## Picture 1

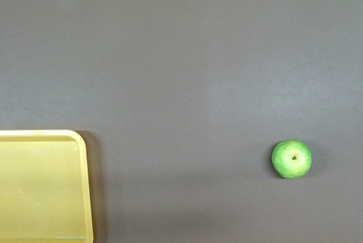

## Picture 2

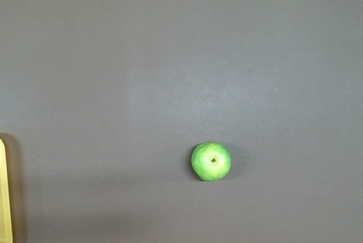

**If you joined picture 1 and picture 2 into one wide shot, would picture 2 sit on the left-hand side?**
No

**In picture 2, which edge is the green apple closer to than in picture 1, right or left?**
Left

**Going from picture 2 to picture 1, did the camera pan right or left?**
Left

